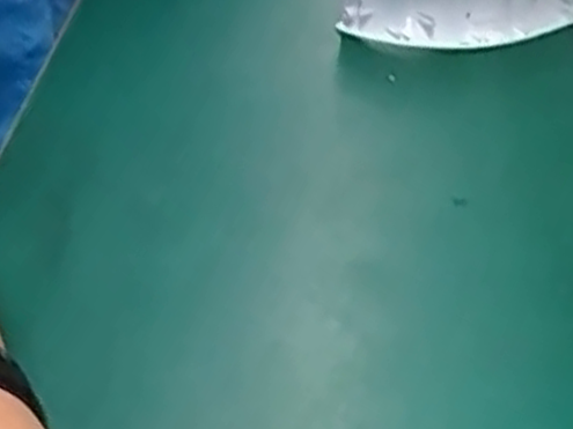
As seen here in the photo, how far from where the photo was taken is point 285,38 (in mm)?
565

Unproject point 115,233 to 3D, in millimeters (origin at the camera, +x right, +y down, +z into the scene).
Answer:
(-83, 9, 436)

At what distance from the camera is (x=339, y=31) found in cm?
55.6

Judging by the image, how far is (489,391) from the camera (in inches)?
14.74

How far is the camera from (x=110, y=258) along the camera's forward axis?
1.390 ft

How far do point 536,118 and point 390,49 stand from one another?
0.098m

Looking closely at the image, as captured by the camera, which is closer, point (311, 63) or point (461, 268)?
point (461, 268)

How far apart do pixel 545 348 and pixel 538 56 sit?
23.9cm

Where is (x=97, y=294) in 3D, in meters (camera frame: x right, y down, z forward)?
(-0.085, 0.037, 0.406)

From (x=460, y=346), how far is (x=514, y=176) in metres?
0.126

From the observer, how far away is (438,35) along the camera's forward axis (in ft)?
1.760

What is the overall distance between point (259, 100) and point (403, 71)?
3.45 inches

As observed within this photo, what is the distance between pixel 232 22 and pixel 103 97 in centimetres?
10.8

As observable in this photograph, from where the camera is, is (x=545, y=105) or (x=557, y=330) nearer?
(x=557, y=330)

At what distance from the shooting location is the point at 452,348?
1.270 ft

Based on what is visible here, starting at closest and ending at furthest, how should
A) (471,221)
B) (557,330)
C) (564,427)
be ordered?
1. (564,427)
2. (557,330)
3. (471,221)

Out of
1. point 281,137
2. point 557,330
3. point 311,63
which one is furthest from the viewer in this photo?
point 311,63

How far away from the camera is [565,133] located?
50.2cm

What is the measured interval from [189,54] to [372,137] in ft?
0.443

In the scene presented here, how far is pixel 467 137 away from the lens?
1.606 ft

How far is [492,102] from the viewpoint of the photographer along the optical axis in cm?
52.0

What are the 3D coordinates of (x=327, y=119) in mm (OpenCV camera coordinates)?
(24, -55, 510)

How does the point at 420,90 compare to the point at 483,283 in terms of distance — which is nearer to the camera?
the point at 483,283
